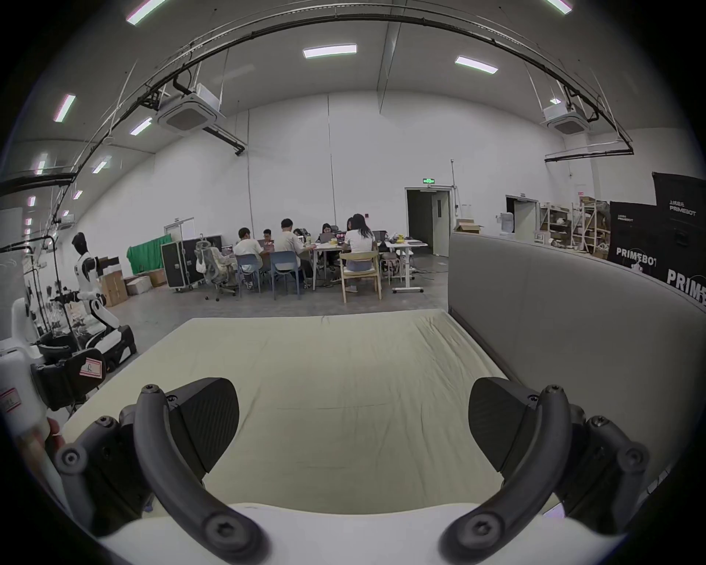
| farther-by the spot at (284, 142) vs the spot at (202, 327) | 3.90 m. |
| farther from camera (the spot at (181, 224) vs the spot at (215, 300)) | The spot at (181, 224). |
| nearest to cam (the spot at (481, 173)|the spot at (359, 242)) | The spot at (359, 242). |
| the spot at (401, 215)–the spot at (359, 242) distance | 3.55 m. |
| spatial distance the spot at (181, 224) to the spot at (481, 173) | 10.37 m. |
